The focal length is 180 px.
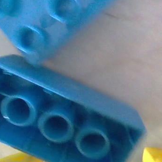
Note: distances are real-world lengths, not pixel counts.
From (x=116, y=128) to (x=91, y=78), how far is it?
27 mm

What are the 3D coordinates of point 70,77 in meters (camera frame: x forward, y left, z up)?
(0.090, 0.005, 0.002)

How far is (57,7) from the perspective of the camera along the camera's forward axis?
6.4 centimetres

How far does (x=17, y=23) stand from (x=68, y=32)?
18 mm

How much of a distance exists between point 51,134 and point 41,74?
0.084 ft

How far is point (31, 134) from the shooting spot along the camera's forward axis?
0.271 feet

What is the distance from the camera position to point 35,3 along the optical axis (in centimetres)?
6.4

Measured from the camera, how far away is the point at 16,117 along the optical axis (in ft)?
0.252

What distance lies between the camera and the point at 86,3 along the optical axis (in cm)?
6.2

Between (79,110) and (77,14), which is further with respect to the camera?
(79,110)

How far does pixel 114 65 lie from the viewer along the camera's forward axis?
0.086 meters

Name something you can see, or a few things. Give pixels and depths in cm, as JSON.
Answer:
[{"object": "single blue plastic brick", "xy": [58, 120], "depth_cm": 8.3}]

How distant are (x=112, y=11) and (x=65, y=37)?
2.9cm

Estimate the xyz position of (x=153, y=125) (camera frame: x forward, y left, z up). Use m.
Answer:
(0.092, -0.037, -0.023)

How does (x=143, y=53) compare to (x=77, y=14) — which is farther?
(x=143, y=53)

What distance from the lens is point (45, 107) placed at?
8.0 cm

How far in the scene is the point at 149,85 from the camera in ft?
0.285
